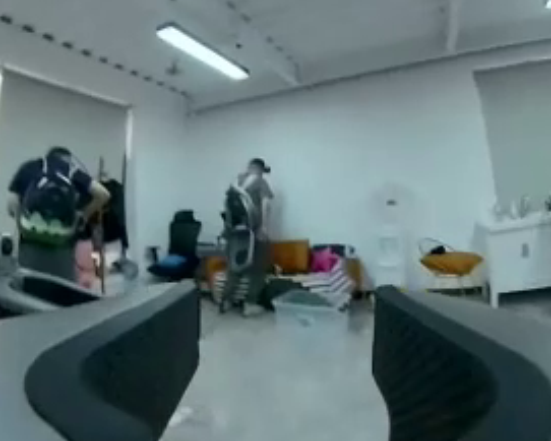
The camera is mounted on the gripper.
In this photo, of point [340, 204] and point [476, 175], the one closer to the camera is point [476, 175].
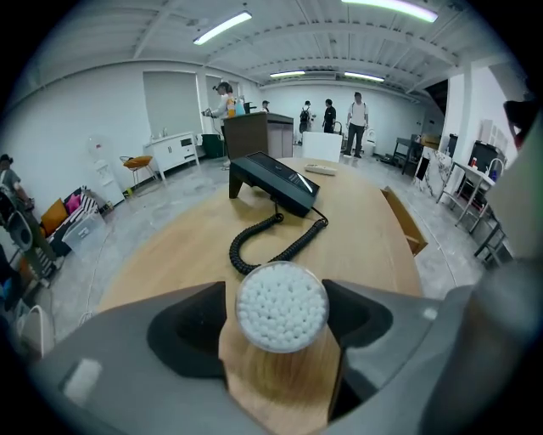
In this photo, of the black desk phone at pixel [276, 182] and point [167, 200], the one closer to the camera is the black desk phone at pixel [276, 182].
